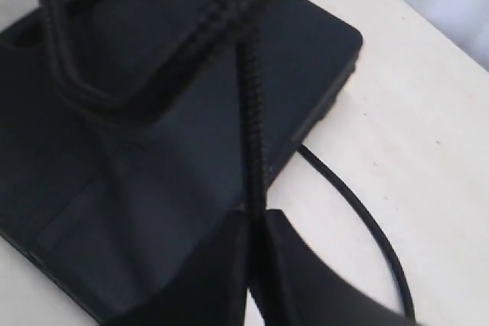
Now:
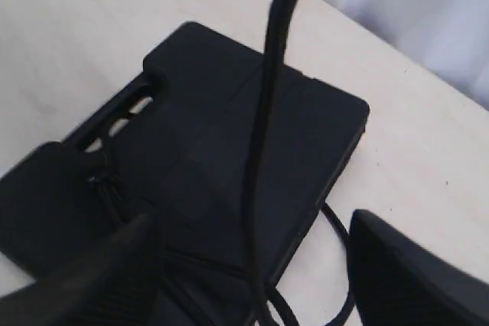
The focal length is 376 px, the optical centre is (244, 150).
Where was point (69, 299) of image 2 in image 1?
on the gripper
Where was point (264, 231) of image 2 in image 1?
[228, 160]
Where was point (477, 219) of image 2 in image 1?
[466, 182]
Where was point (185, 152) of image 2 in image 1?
[146, 62]
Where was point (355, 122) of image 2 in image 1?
[348, 56]
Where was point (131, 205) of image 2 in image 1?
[70, 112]
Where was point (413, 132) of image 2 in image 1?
[409, 85]
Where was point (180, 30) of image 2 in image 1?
out of view
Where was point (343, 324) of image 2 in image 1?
hidden
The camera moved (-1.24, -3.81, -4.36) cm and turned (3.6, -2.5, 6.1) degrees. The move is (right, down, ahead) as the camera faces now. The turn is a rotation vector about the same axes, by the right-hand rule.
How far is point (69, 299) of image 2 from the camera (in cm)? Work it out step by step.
Match in image 1: it moves with the camera, so can't triangulate
Depth ~ 7.0 cm
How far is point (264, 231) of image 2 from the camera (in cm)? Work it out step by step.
Match in image 1: (228, 160)
Lens distortion: small
With the camera's turn undone = (228, 160) rotated by (-3.6, 2.5, -6.1) degrees = (247, 184)
Shift in y = 184 - 231 = -47 px
Pixels from centre = 184 - 150 = 34 px
Depth = (focal length * move down - pixels from centre * move ahead) / shift = (376 * (-3.81) - 34 * (-4.36)) / (-47) = (-1432.56 - (-148.24)) / (-47) = -1284.32 / (-47) = 27.3 cm
